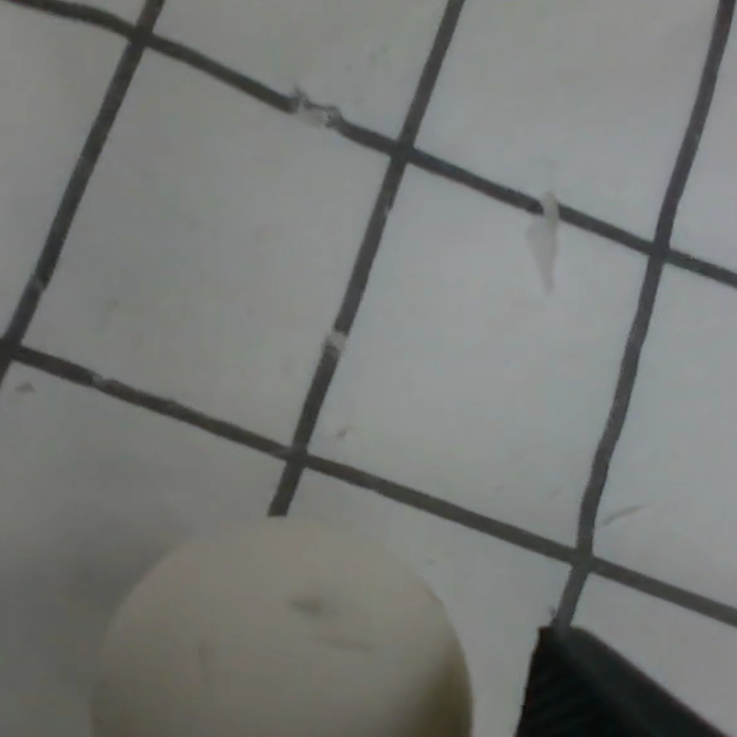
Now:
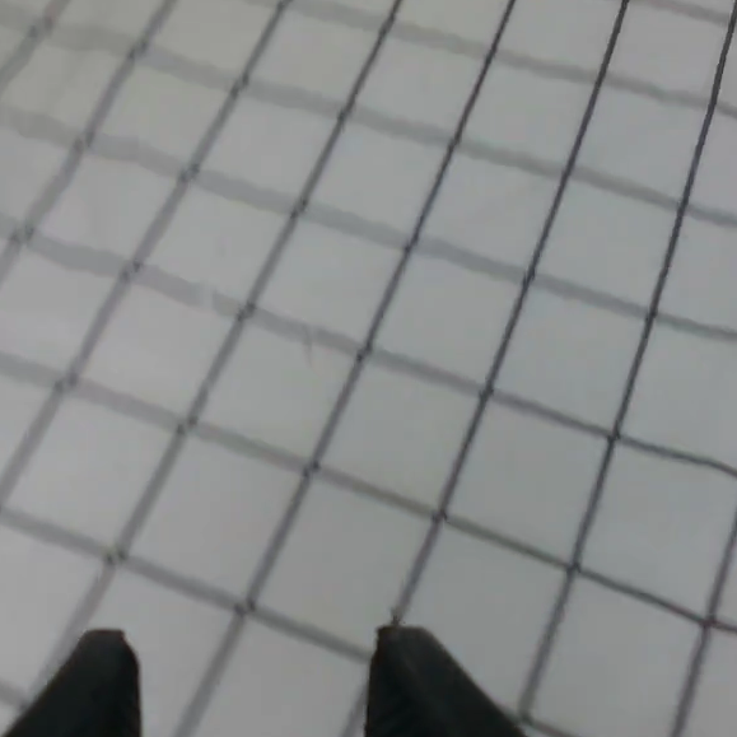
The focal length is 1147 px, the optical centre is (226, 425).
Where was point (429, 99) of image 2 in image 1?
out of view
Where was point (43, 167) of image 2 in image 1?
out of view
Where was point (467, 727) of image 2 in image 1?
on the gripper
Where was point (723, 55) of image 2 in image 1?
out of view
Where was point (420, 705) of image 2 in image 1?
on the gripper
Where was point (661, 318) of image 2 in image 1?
out of view
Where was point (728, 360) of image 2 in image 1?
out of view
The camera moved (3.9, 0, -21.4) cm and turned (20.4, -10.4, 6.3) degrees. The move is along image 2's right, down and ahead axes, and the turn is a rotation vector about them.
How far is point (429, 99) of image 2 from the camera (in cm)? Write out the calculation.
Same point in image 1: out of view, so can't triangulate
Depth ≈ 48.0 cm
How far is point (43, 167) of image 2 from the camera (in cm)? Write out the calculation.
Same point in image 1: out of view, so can't triangulate
Depth ≈ 48.4 cm
